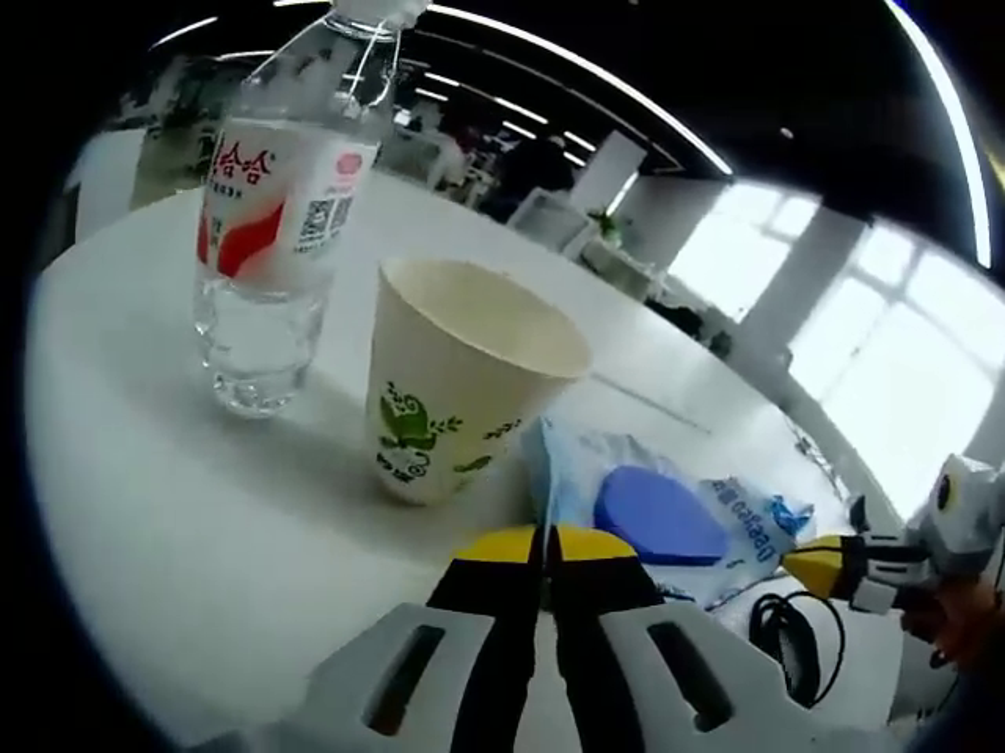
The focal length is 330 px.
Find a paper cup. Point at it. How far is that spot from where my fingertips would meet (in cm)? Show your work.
Where the fingertips would meet: at (529, 513), depth ≈ 12.4 cm
Paper cup: at (473, 353), depth ≈ 7.7 cm
Forward = object depth - fingertip depth = 7.7 - 12.4 = -4.7 cm
Right of the fingertips ≈ -1.2 cm
Down from the fingertips ≈ -5.8 cm
Total distance = √(forward² + right² + down²) = √((-4.7)² + (-1.2)² + (-5.8)²) = 7.6 cm
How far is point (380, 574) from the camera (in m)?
0.09
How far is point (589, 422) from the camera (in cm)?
24.3
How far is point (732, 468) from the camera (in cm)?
33.6
